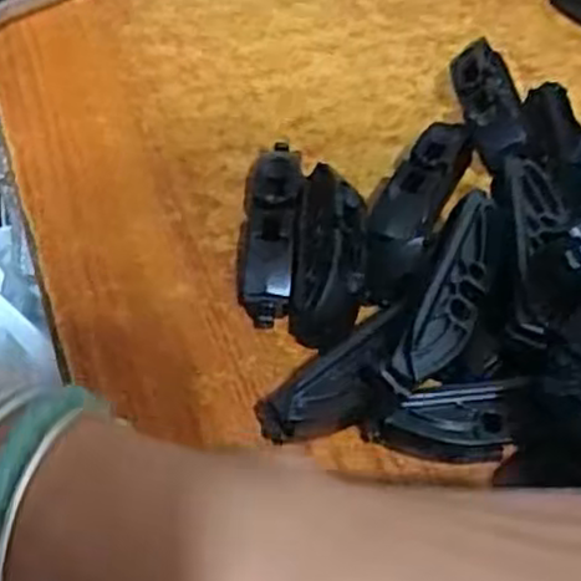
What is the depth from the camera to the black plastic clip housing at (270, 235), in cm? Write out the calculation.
Opposite edges: (279, 142), (258, 328)
Real size across the view ~ 6.6 cm
Size in the image = sqrt((279 - 258)**2 + (328 - 142)**2) = 187 px
Focal length ~ 880 px
Depth = focal length * real size / size in the image = 880 * 6.6 / 187 = 31.1 cm
